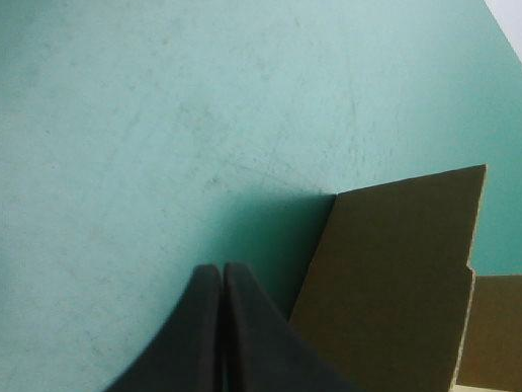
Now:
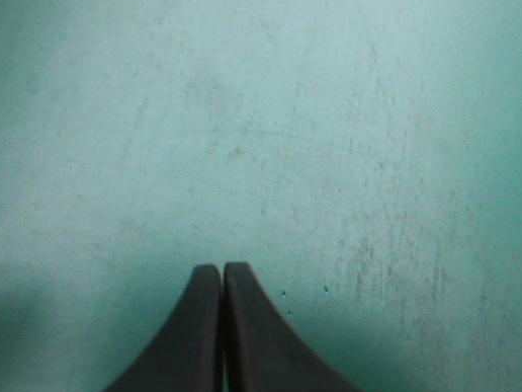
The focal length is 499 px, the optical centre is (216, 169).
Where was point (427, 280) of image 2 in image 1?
hidden
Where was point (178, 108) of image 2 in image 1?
[167, 128]
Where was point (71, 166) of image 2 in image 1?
[53, 166]
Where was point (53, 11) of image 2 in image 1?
[65, 11]
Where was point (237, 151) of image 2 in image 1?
[214, 180]
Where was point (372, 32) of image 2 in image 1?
[356, 92]
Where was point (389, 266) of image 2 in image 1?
hidden
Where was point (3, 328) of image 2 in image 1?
out of view
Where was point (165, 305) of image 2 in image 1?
[119, 320]
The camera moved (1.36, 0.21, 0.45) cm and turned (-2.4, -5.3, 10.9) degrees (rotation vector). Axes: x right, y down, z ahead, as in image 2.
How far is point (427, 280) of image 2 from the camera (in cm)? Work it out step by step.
Same point in image 1: hidden, so can't triangulate
Estimated depth ≈ 33.7 cm
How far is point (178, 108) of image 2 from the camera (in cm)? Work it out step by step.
Same point in image 1: (167, 128)
Lens distortion: small
Corrected for the turn = (167, 128) rotated by (2.4, 5.3, -10.9) degrees = (204, 113)
Disparity in x = 204 - 178 = 26 px
Pixels from centre = 204 - 216 = -12 px
Depth = (focal length * move right - pixels from centre * move ahead) / disparity = (499 * 1.36 - (-12) * 0.45) / 26 = (678.64 - (-5.4)) / 26 = 684.04 / 26 = 26.3 cm
